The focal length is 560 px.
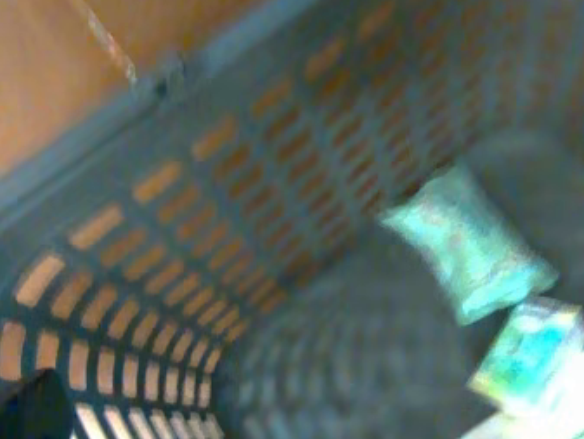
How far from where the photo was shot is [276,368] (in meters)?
0.448

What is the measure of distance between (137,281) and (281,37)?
0.523ft

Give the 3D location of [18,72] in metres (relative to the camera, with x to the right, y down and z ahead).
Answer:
(-0.171, -0.093, 0.369)

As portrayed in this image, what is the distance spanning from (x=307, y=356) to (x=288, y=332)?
2.5 centimetres

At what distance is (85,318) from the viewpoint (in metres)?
0.315

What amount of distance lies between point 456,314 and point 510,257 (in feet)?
0.206

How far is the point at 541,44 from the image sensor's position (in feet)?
1.230

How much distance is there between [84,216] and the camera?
0.913 feet

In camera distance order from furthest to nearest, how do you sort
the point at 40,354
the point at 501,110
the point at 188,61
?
the point at 501,110, the point at 40,354, the point at 188,61

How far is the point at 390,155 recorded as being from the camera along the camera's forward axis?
0.398 m

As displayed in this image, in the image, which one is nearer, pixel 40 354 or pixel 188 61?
pixel 188 61

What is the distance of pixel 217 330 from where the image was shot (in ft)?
1.388

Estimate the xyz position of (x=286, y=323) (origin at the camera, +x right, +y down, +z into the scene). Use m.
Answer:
(-0.003, 0.083, 0.458)

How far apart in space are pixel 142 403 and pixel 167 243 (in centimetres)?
10.2

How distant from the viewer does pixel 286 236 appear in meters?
0.394

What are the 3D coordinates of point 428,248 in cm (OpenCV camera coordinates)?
(10.6, 2.3, 42.7)

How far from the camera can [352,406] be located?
1.382 feet

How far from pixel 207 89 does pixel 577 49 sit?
256 mm

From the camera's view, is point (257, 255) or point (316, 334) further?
point (316, 334)

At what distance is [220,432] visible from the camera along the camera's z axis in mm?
420

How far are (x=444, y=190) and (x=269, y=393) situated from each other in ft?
0.685

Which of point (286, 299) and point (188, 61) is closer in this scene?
point (188, 61)

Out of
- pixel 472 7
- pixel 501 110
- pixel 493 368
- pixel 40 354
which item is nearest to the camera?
pixel 40 354
